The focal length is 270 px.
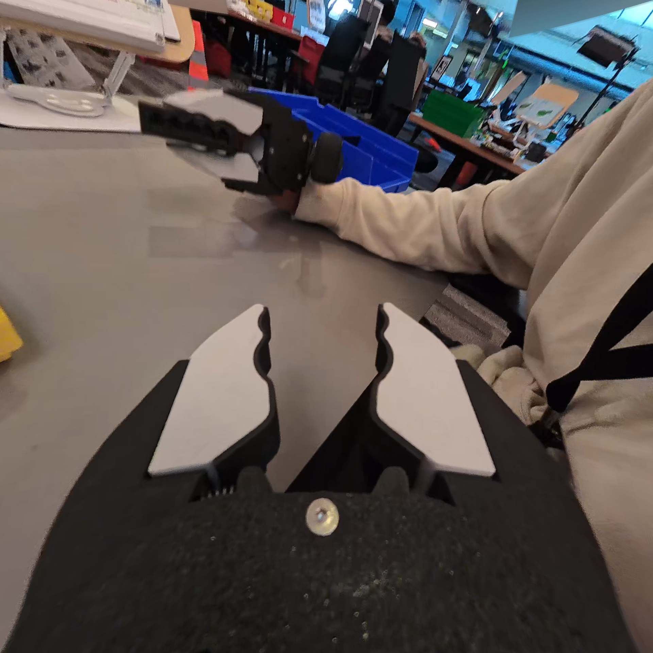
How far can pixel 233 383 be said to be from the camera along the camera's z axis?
0.268 feet

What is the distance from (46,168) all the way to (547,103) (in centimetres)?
280.8

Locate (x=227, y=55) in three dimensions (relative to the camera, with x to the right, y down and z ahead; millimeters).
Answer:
(-1351, -3710, 3747)

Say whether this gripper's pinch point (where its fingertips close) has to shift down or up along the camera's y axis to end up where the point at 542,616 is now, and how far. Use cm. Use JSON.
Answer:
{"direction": "down", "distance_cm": 5.1}

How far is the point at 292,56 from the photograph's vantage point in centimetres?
246.9

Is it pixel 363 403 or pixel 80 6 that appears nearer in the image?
pixel 363 403

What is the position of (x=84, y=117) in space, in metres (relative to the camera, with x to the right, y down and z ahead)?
(-0.393, -0.340, 0.444)

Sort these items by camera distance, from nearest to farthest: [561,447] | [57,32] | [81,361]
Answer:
1. [81,361]
2. [561,447]
3. [57,32]

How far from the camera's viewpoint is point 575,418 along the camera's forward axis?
23.0 cm

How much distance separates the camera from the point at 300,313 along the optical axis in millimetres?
298

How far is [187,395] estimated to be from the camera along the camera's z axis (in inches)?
3.06

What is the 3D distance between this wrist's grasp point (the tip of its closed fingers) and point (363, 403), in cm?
13.7

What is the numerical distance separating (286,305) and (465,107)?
178.5cm

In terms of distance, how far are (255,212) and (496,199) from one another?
0.330 m

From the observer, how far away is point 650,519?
170mm

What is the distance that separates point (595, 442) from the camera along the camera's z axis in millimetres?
209

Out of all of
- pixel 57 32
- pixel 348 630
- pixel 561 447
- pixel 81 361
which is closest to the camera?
pixel 348 630

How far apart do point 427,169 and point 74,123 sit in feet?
7.192

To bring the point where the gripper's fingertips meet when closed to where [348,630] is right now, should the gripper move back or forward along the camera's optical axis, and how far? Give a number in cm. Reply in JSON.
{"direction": "back", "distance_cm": 10.5}

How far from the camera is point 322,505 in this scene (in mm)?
51

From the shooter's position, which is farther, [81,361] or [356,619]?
[81,361]

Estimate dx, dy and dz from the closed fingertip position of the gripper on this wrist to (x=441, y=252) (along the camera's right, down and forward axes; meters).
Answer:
(0.169, -0.098, 0.256)

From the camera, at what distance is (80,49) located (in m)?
2.894

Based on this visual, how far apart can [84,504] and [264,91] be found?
26.63 inches

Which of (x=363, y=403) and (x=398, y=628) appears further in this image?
(x=363, y=403)

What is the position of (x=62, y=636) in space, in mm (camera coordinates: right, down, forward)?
(-36, 42, 37)

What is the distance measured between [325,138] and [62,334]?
275mm
